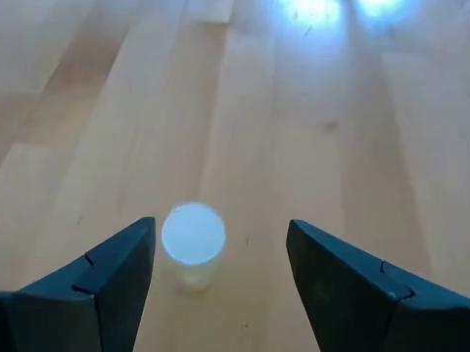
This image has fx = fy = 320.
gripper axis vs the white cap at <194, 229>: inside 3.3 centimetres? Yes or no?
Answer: yes
